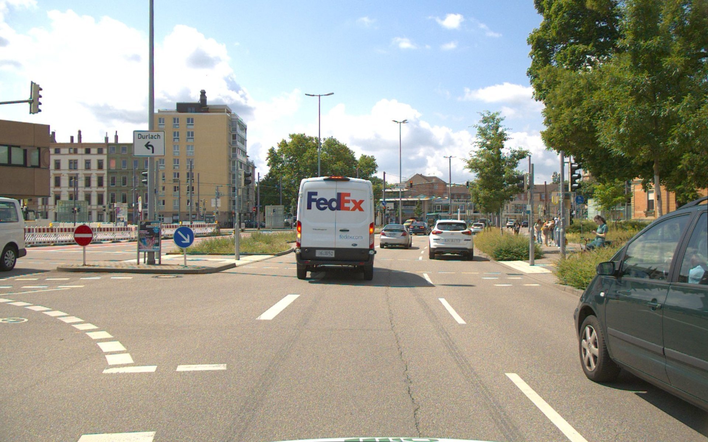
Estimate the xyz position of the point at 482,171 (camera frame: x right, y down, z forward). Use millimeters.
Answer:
(6042, -2161, 29419)

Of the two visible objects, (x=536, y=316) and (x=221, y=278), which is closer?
(x=536, y=316)

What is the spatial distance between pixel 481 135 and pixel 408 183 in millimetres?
43204

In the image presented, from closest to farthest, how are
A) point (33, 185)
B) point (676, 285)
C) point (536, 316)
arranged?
point (676, 285)
point (536, 316)
point (33, 185)

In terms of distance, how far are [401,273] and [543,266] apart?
5.39 m

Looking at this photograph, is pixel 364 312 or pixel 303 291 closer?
pixel 364 312

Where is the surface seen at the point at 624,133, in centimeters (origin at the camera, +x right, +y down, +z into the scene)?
(485, -147, 1092)

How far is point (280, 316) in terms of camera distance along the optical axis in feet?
31.2

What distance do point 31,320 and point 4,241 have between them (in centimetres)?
883

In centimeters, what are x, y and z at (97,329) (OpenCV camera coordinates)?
(-357, 145, 809)

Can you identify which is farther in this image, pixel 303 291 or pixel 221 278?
pixel 221 278

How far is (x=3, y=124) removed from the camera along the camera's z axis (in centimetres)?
3888

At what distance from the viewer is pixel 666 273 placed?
4.97 m

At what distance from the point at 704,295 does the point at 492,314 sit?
6.06 m

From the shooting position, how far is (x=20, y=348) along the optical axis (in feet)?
22.5

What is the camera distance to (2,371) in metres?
5.91

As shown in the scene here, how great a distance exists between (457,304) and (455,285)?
3.42 meters

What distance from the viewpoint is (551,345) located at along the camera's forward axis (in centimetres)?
756

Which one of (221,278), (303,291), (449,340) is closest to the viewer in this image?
(449,340)

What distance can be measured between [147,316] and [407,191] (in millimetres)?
65469

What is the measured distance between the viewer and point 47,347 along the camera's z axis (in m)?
6.92

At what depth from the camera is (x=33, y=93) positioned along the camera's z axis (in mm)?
22808

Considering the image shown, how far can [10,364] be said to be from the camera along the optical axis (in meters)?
6.16
